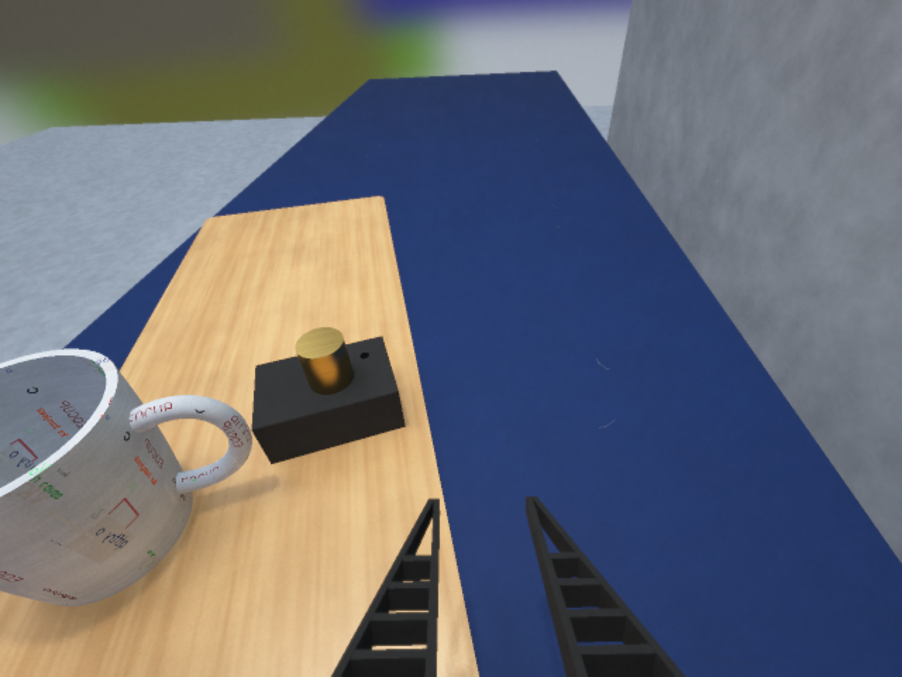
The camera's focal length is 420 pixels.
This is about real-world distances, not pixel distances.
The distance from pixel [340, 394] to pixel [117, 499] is 10.0 cm.
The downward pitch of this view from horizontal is 41 degrees.
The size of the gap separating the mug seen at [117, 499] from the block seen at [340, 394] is 0.7 cm.
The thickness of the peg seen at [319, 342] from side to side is 2.5 cm.
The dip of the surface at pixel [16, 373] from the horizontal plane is 89 degrees.
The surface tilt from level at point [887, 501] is 90 degrees.
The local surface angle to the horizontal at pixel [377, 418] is 90 degrees.
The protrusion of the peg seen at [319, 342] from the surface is 2.7 cm.
